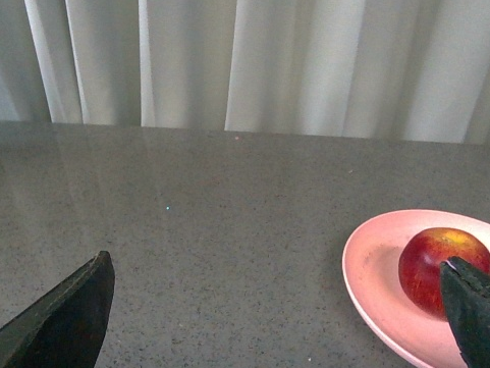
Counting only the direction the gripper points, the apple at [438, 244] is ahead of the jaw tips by 20.8 centimeters.
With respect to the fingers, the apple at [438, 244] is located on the right.
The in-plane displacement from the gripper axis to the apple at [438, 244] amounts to 17.2 centimeters to the right and 15.8 centimeters down.
